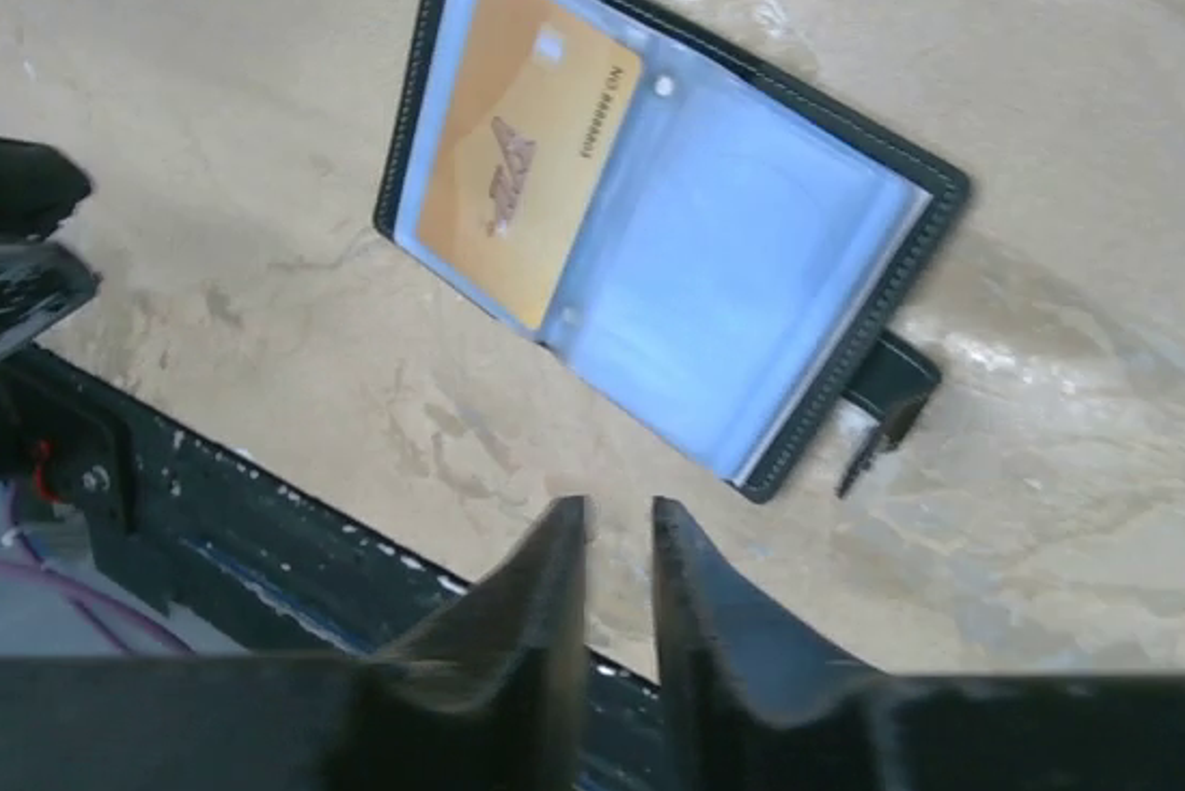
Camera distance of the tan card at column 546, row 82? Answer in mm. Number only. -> 222
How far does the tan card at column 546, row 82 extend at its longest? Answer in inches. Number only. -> 3.3
